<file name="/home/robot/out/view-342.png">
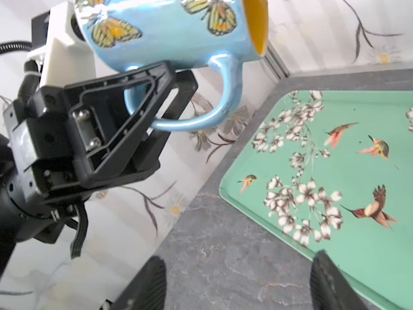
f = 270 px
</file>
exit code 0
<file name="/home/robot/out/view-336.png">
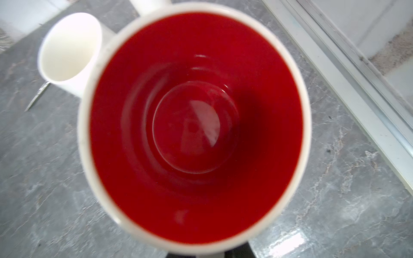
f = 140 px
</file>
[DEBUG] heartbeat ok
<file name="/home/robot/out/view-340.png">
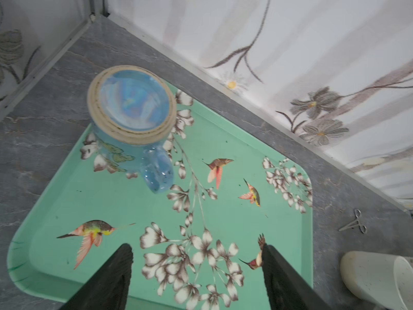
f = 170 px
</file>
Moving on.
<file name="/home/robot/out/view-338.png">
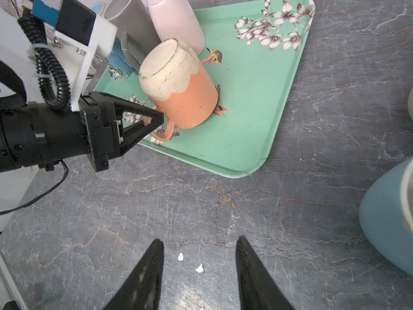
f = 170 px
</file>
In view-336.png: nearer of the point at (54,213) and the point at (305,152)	the point at (305,152)
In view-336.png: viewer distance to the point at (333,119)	6.9 inches
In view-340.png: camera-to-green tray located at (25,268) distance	6.7 inches
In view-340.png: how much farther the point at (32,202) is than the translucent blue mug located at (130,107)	1.3 inches
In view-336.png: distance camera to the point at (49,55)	6.4 inches
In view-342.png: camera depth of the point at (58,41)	8.5 inches
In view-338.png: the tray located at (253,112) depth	10.3 inches
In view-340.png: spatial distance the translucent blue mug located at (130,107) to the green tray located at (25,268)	7.4 inches
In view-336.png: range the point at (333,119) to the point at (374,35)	5.3 inches
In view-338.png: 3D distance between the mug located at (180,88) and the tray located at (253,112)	4.4 inches
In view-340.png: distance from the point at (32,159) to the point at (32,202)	2.0 inches
